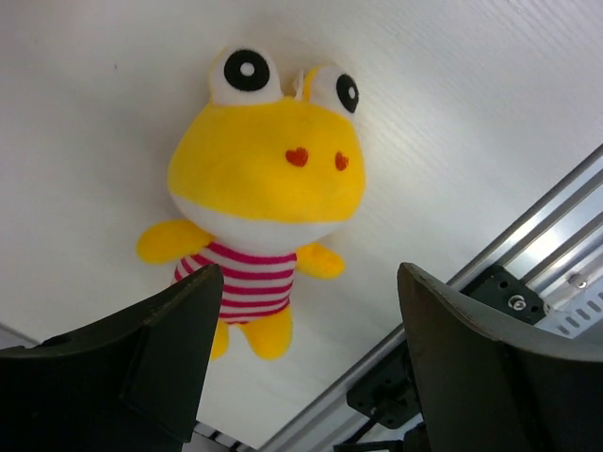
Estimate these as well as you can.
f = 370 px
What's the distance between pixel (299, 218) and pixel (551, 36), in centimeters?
20.2 centimeters

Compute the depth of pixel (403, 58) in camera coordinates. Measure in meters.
0.241 meters

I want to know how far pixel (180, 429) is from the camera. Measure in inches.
4.0 inches

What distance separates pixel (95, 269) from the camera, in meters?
0.313 meters

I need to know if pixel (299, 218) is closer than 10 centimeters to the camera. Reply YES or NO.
NO

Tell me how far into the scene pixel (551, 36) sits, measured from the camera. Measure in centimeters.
23.4 centimeters

